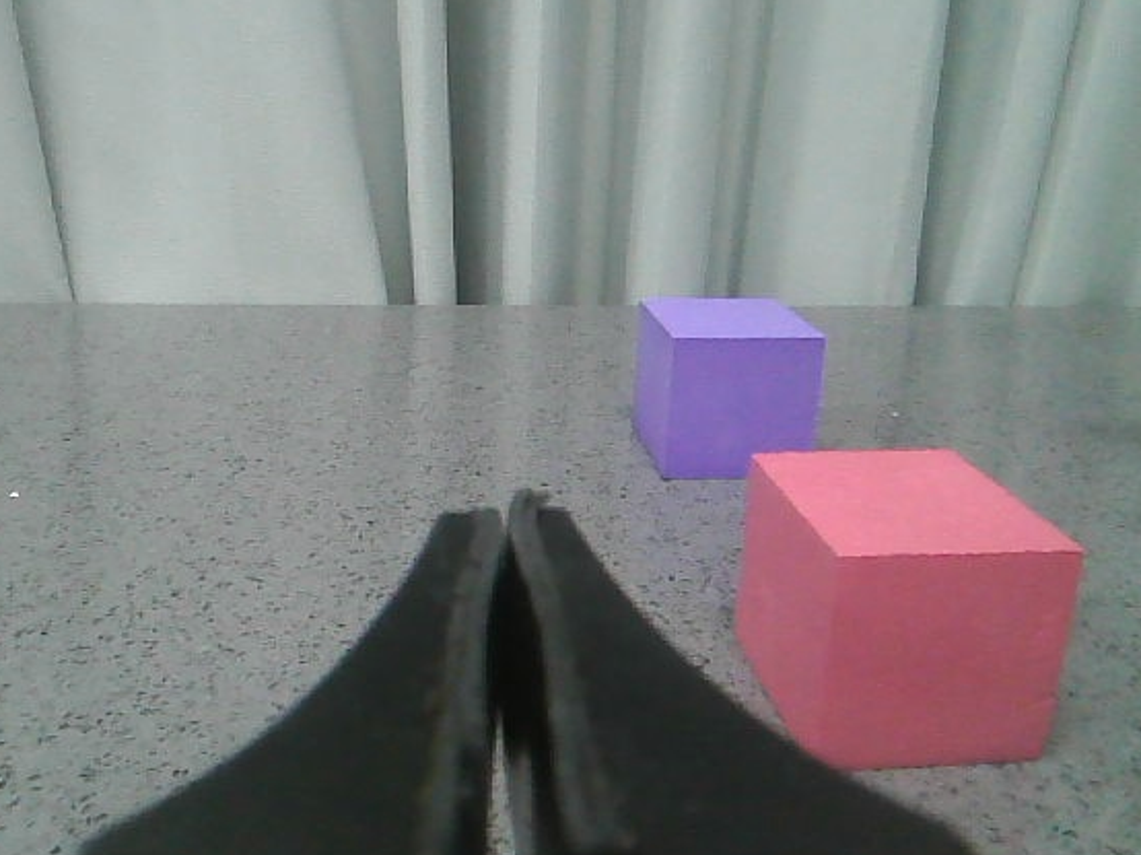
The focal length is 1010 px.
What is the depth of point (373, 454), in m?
0.427
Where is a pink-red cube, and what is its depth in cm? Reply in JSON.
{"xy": [911, 604], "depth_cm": 23.6}
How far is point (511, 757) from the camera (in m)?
0.100
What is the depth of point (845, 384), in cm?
52.7
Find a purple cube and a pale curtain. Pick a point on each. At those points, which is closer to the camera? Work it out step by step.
Purple cube: pixel (725, 386), depth ≈ 39.8 cm
Pale curtain: pixel (460, 89), depth ≈ 64.7 cm
Compare the depths: 39.8 < 64.7
Closer to the camera: purple cube
